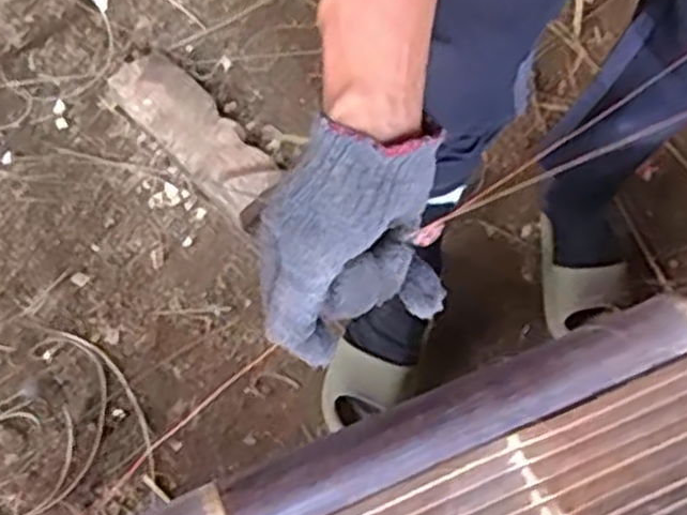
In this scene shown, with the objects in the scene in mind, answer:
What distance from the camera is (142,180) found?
1.190 metres

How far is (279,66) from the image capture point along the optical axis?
127.1 centimetres

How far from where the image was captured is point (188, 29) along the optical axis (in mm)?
1294

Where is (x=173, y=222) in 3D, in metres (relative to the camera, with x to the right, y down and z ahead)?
(-0.240, -0.048, 1.168)

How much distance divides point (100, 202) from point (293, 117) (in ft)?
1.016

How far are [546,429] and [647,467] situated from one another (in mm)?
89

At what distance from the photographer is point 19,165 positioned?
3.876 ft

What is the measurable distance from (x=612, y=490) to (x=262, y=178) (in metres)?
0.632

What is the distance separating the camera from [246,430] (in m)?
1.054

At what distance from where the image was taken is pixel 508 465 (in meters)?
0.723

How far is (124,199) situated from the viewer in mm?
1178

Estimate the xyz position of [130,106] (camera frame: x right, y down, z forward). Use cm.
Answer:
(-30.9, -21.5, 120.6)

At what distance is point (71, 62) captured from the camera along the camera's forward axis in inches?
49.81

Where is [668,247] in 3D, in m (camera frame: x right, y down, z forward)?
(0.440, -0.010, 1.178)

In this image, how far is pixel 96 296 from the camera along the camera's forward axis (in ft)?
3.667

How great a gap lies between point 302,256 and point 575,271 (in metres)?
0.745

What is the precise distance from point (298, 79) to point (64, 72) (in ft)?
1.147

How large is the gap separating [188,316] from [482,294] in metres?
0.402
